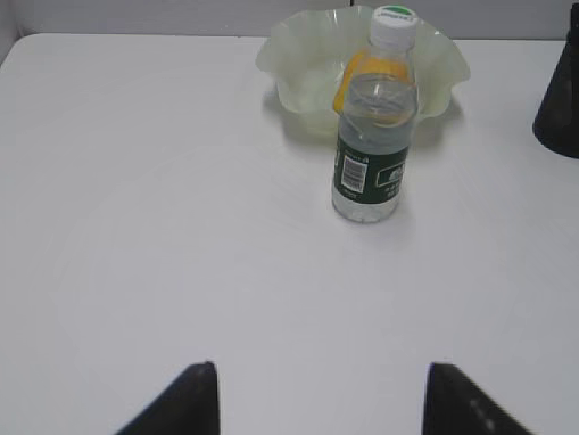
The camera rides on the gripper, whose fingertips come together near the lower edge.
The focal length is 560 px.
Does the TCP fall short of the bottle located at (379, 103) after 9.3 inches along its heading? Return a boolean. True
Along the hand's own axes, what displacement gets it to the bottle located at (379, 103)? Right 1.9 inches, up 1.3 inches and forward 12.4 inches
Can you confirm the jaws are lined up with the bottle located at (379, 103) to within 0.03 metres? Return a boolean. False
